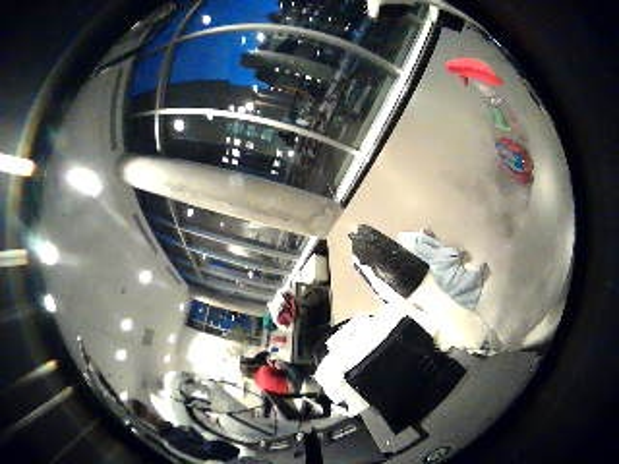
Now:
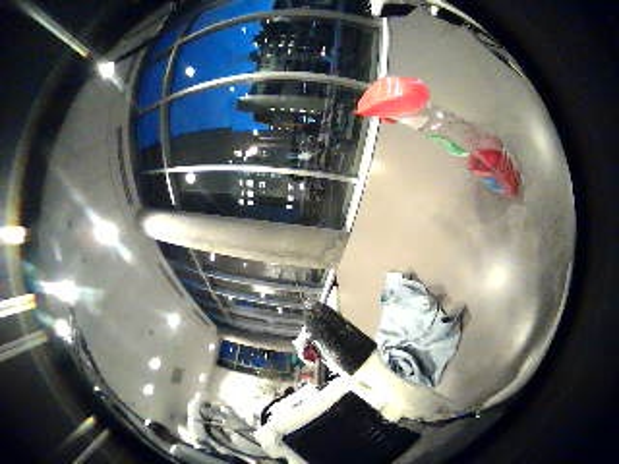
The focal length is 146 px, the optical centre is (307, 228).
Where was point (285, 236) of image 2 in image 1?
[274, 195]
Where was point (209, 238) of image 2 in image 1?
[192, 188]
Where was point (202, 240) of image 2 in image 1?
[183, 189]
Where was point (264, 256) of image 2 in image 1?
[248, 212]
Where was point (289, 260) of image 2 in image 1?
[274, 219]
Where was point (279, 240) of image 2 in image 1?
[267, 198]
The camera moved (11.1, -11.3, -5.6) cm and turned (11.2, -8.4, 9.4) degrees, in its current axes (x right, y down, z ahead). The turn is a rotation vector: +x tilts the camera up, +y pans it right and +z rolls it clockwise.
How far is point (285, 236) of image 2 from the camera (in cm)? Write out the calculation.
Same point in image 1: (274, 195)
Lens distortion: small
With the camera's turn undone = (274, 195) rotated by (-11.2, 8.4, -9.4) degrees = (294, 228)
Parallax in x = 294 - 285 = 9 px, too small to triangulate
Depth ≈ 190.9 cm
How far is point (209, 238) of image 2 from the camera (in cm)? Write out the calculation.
Same point in image 1: (192, 188)
Lens distortion: too large to triangulate
Depth ≈ 184.6 cm
